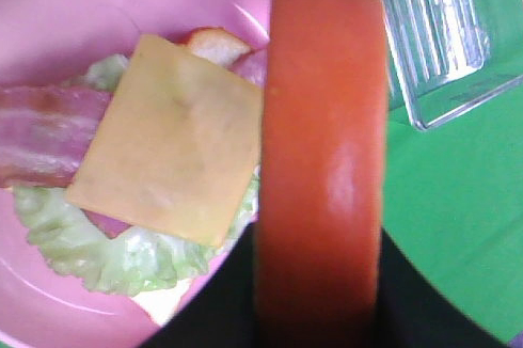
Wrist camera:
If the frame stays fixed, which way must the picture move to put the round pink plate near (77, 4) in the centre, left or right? Right.
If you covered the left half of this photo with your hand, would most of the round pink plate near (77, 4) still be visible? No.
